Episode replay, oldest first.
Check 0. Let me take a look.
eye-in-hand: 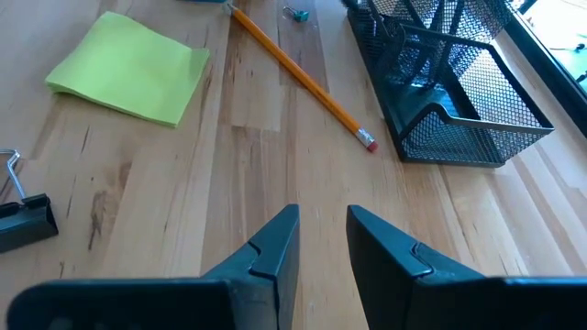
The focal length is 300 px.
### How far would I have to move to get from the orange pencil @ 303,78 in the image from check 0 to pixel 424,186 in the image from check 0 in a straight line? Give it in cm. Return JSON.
{"answer_cm": 12.6}

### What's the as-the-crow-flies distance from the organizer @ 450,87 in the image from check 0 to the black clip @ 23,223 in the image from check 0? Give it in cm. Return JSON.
{"answer_cm": 33.9}

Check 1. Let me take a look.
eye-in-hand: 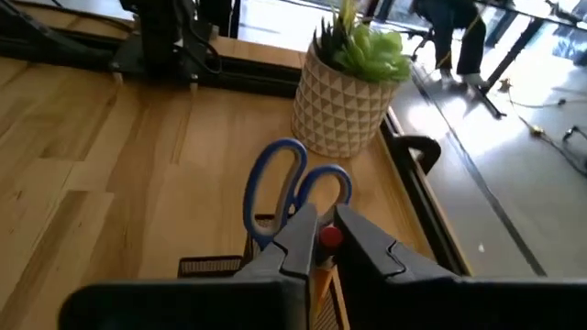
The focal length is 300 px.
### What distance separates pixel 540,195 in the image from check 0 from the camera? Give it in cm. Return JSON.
{"answer_cm": 25.8}

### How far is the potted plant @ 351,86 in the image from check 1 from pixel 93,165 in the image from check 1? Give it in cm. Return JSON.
{"answer_cm": 30.0}

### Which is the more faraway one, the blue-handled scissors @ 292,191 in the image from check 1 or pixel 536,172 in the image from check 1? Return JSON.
{"answer": "pixel 536,172 in the image from check 1"}

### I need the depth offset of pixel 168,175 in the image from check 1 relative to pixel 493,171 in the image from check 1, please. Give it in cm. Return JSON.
{"answer_cm": -162.4}

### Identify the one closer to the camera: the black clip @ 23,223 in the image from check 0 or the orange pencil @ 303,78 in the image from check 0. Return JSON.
{"answer": "black clip"}

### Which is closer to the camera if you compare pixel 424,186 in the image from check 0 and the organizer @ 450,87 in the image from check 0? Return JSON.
{"answer": "pixel 424,186 in the image from check 0"}

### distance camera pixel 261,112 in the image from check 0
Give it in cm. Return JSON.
{"answer_cm": 21.5}

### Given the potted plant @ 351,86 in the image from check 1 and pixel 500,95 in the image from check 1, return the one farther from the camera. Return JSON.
{"answer": "pixel 500,95 in the image from check 1"}

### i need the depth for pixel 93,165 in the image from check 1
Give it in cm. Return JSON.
{"answer_cm": 32.2}

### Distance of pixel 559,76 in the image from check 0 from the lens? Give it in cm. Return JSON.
{"answer_cm": 37.5}

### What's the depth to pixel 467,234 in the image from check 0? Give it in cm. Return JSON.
{"answer_cm": 20.9}

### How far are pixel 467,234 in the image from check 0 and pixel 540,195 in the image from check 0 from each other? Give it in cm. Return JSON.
{"answer_cm": 10.6}

